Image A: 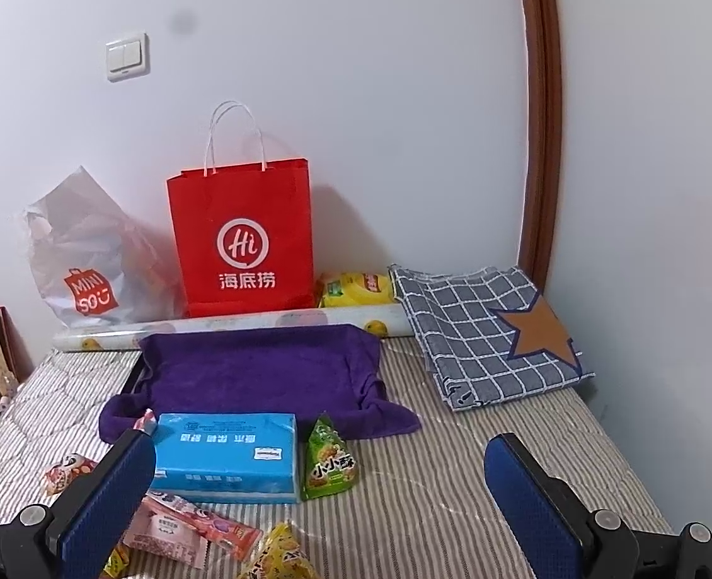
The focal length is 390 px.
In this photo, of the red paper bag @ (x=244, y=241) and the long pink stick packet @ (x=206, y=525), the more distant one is the red paper bag.
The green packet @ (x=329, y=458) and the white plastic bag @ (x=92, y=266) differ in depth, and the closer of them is the green packet.
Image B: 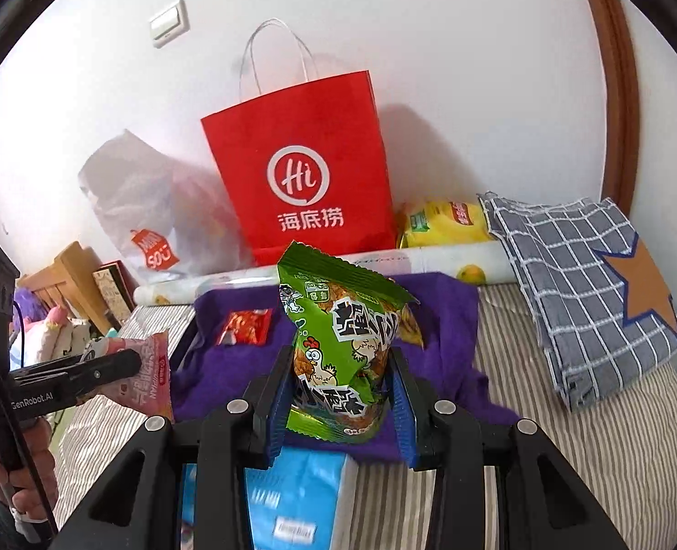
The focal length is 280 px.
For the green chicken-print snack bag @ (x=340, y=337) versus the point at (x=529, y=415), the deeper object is the point at (x=529, y=415).
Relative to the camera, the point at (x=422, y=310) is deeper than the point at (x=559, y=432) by 0.149 m.
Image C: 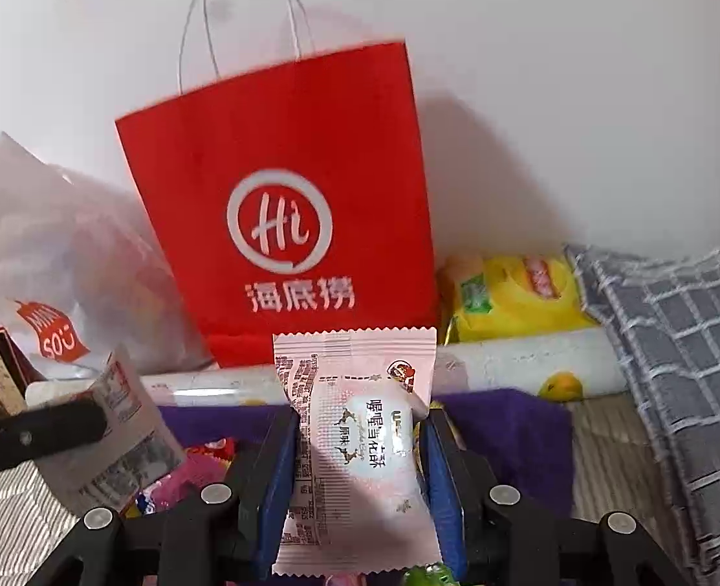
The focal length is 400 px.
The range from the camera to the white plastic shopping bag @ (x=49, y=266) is 0.282 m.
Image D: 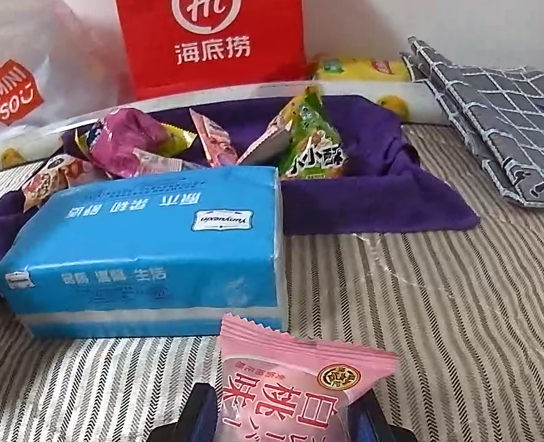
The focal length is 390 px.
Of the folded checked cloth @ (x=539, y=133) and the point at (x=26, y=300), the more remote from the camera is the folded checked cloth @ (x=539, y=133).
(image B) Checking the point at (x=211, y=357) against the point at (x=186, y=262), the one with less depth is the point at (x=211, y=357).
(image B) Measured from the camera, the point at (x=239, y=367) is 0.306 m away.
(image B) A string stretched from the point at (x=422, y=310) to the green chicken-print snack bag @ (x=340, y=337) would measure 0.240 m.
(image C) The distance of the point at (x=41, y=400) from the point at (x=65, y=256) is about 0.201 m.
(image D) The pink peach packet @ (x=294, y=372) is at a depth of 0.099 m.
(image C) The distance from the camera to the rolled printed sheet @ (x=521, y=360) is 0.289 m.
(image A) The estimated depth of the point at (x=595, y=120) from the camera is 0.544 m.
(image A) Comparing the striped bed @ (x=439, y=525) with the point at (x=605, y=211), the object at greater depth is the point at (x=605, y=211).
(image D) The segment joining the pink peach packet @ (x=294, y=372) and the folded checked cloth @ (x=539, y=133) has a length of 0.402 m.
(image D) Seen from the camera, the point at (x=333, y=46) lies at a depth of 0.554 m.
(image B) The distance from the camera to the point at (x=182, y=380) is 0.283 m.
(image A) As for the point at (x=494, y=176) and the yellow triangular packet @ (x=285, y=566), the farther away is the point at (x=494, y=176).
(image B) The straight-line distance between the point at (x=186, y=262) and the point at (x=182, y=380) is 0.206 m.
